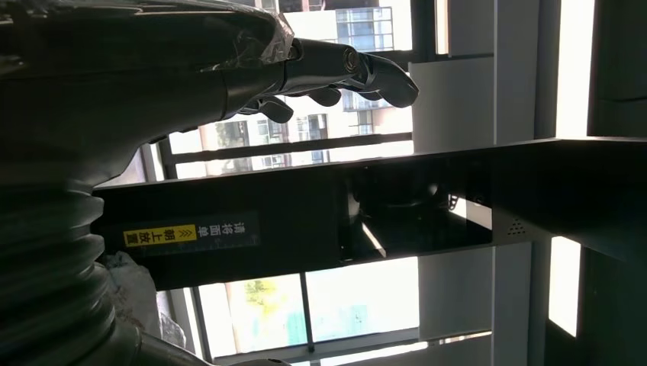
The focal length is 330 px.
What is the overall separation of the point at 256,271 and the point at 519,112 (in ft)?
8.797

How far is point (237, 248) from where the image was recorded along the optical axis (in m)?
0.483

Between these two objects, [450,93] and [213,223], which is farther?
[450,93]

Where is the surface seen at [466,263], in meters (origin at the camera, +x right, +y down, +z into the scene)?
(1.190, 0.662, 2.747)

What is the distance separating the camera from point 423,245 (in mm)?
504

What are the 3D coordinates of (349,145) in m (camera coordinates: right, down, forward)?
(0.212, -0.334, 2.824)

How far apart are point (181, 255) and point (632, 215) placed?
23.82 inches

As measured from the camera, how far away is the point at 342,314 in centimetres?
286.9

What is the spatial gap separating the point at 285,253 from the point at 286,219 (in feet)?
0.172

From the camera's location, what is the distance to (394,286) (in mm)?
2860

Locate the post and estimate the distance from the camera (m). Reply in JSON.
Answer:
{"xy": [305, 221], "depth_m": 0.483}

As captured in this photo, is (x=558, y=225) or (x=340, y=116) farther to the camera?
(x=340, y=116)

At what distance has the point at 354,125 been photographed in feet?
9.212

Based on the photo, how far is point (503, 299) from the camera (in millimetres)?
2695

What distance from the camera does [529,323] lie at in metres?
2.731

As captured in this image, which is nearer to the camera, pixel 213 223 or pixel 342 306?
pixel 213 223

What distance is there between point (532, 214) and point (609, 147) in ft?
0.449

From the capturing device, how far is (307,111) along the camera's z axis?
9.074ft
